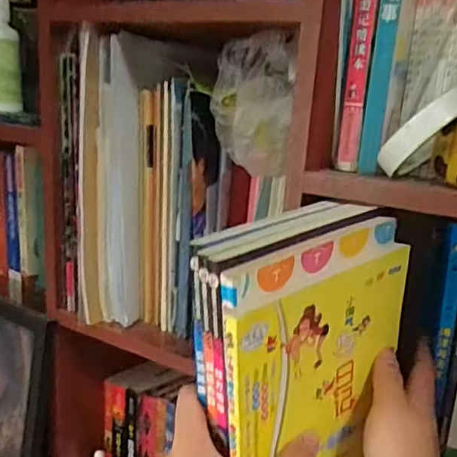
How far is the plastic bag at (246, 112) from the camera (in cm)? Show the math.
Endpoints: (269, 29), (253, 176)
Real size ≈ 12.8 cm
Apparent size = √((269 − 253)² + (176 − 29)²) = 148 px
Focal length ≈ 590 px
Depth = focal length × real size ÷ apparent size = 590 × 12.8 ÷ 148 = 51.0 cm
